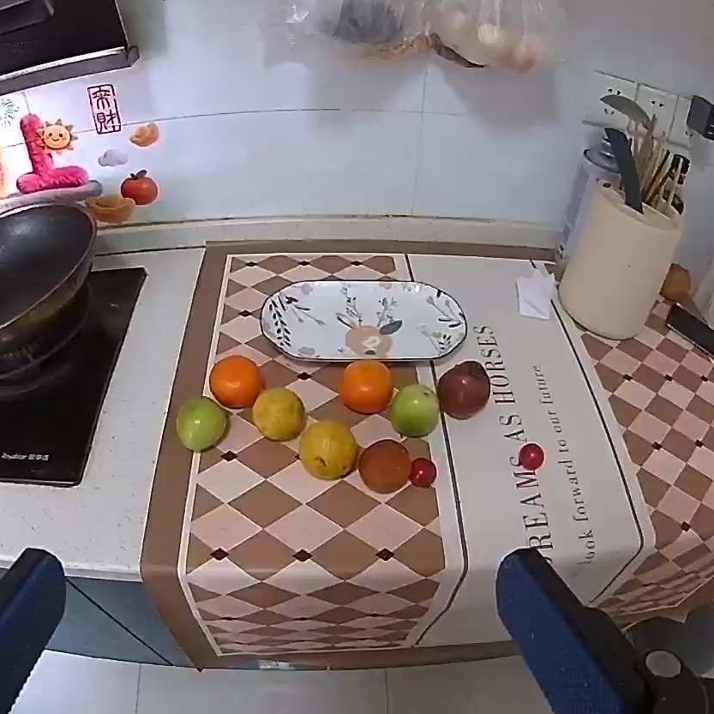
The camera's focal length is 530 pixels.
Input: If the large orange at (x=368, y=386) tows the green apple at (x=201, y=421) behind it, which way is the pair heading in the image, right or left?
Output: Right
Input: If the camera pans right, does the green apple at (x=201, y=421) leave the frame later or earlier than whatever is at the centre right now?
Output: Earlier
